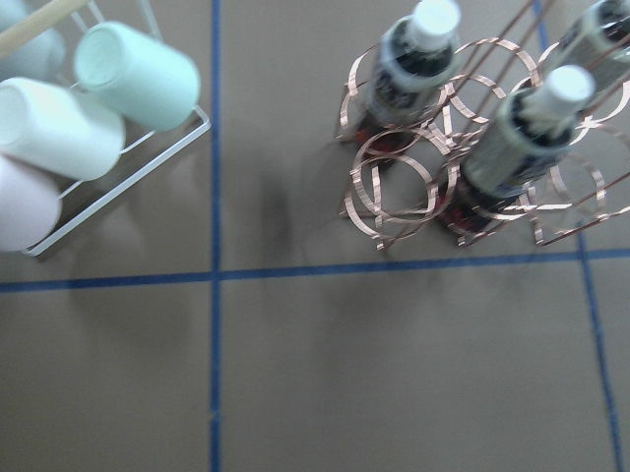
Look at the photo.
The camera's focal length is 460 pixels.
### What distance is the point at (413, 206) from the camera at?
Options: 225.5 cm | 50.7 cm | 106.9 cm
50.7 cm

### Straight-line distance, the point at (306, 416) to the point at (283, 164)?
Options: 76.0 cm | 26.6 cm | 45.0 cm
26.6 cm

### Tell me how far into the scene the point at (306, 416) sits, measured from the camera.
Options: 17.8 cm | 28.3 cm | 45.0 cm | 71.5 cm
45.0 cm

